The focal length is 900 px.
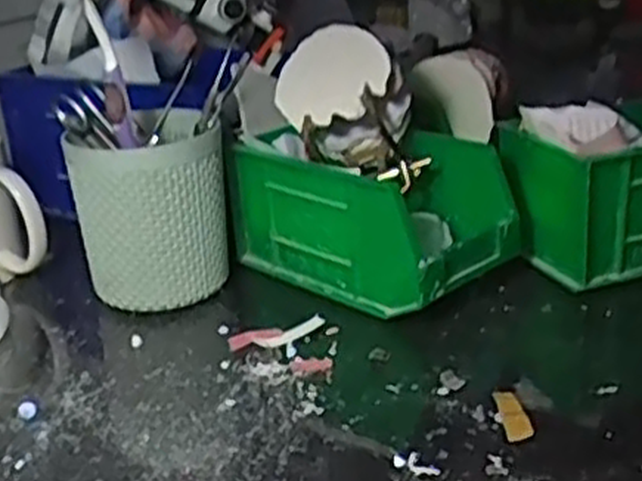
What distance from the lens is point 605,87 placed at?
1.516 metres

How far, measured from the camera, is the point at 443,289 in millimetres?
515

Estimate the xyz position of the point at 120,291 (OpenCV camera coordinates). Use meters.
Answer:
(-0.125, 0.032, 0.559)

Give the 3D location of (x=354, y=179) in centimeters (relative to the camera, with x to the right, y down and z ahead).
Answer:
(2.0, -3.5, 51.9)

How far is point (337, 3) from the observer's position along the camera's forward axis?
3.781 feet

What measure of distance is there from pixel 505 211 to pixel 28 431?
30.0 cm

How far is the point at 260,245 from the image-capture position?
60.7cm

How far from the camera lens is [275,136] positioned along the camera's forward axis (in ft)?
2.006

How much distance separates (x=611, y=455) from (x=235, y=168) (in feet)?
0.997

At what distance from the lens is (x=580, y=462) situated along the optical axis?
1.318 feet

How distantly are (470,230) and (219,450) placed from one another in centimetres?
23.7

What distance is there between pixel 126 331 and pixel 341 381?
0.148 meters

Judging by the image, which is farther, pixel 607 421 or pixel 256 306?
pixel 256 306

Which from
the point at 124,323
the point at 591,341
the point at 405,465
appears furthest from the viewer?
the point at 124,323

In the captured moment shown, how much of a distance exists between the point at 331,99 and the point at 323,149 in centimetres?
4.5

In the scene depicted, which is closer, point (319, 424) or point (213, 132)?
point (319, 424)

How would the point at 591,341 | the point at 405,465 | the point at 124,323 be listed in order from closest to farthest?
1. the point at 405,465
2. the point at 591,341
3. the point at 124,323

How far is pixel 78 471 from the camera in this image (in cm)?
41.9

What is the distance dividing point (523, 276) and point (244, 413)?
0.207m

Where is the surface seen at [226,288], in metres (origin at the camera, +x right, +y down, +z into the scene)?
(-0.062, 0.032, 0.591)

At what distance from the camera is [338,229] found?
1.781ft

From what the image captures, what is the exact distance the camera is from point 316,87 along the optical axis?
550mm

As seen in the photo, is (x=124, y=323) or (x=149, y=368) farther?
(x=124, y=323)
